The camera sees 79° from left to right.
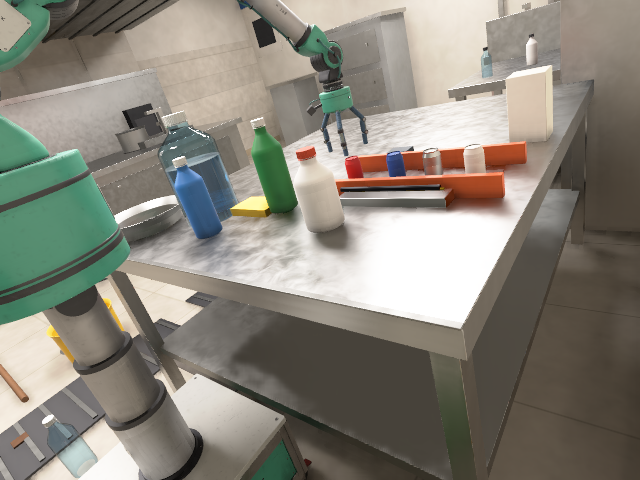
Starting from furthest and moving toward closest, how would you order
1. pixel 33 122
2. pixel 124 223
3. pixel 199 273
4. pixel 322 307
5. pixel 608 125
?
1. pixel 33 122
2. pixel 608 125
3. pixel 124 223
4. pixel 199 273
5. pixel 322 307

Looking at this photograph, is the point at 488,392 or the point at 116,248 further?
the point at 488,392

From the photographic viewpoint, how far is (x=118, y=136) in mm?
4568

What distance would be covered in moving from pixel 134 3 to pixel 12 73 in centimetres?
175.8

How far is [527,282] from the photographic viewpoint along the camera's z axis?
57.53 inches

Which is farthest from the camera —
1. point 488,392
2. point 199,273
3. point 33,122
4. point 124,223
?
point 33,122

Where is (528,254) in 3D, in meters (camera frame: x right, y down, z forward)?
(0.875, 0.061, 1.619)

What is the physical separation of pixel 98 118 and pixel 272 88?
9.067ft

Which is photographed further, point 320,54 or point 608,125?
point 608,125

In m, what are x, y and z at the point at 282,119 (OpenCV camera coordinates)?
(-0.656, -2.109, 6.757)

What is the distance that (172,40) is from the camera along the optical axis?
241.97 inches

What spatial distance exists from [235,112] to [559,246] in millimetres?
6569

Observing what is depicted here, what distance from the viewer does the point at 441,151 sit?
1.23 m

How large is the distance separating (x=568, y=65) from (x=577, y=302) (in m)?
1.17

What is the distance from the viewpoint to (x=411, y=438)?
40.26 inches

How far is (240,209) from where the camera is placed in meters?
1.34

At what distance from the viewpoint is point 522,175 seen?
1.03m

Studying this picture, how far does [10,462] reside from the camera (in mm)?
1762

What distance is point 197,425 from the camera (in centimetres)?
126.0

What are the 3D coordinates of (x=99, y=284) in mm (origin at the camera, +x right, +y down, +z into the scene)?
(-1995, 403, 3492)

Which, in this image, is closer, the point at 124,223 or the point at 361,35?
the point at 124,223

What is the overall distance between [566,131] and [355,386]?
3.517 ft

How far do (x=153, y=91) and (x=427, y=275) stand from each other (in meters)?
5.91
